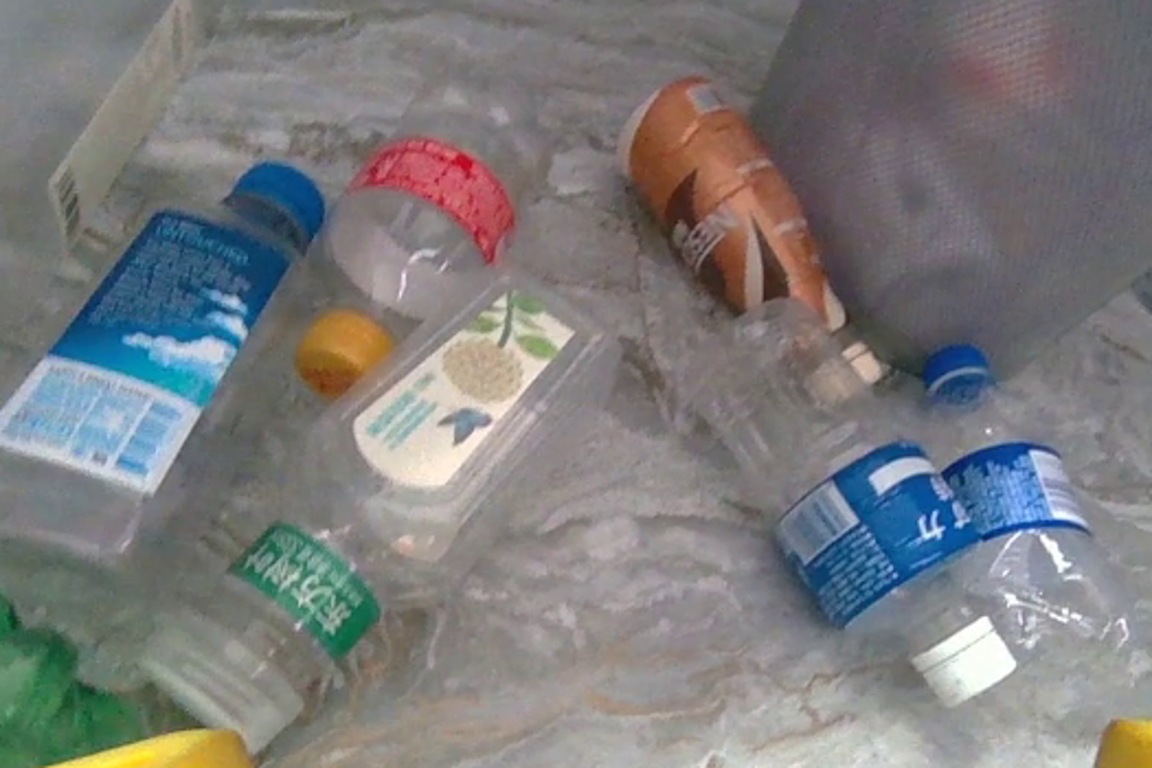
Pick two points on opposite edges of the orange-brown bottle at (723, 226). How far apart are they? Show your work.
True span: about 5.8 cm
Opposite edges: (680, 255), (788, 184)
Span in pixels = sqrt((788 - 680)^2 + (255 - 184)^2) = 129 px
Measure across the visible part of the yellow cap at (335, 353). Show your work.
True span: about 3.0 cm
Opposite edges: (306, 383), (371, 318)
Span in pixels = sqrt((371 - 306)^2 + (383 - 318)^2) = 92 px
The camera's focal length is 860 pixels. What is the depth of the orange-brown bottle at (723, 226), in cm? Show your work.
Distance from the camera = focal length * true span / span in pixels = 860 * 5.8 / 129 = 38.7 cm
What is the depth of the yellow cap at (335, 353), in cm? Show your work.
Distance from the camera = focal length * true span / span in pixels = 860 * 3.0 / 92 = 28.0 cm
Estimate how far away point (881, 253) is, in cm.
38.3
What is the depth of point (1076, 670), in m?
0.372
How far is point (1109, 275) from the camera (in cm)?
35.9
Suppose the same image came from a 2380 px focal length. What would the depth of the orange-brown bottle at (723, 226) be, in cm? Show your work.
Distance from the camera = focal length * true span / span in pixels = 2380 * 5.8 / 129 = 107.0 cm
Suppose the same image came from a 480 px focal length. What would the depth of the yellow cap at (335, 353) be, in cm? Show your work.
Distance from the camera = focal length * true span / span in pixels = 480 * 3.0 / 92 = 15.7 cm
